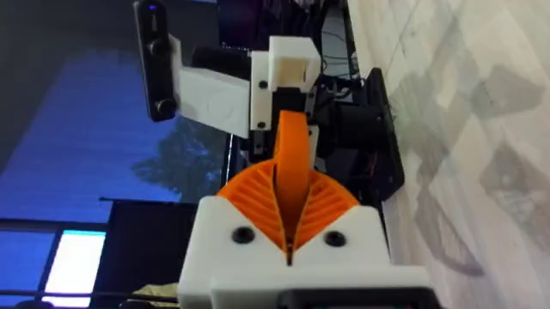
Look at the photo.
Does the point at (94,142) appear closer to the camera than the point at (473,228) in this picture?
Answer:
no
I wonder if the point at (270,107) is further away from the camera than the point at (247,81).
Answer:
no
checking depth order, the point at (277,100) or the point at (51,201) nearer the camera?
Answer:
point at (277,100)
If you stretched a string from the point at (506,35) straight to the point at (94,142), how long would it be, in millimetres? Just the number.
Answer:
2530
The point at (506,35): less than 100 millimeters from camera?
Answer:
no
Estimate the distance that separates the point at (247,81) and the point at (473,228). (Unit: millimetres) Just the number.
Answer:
253
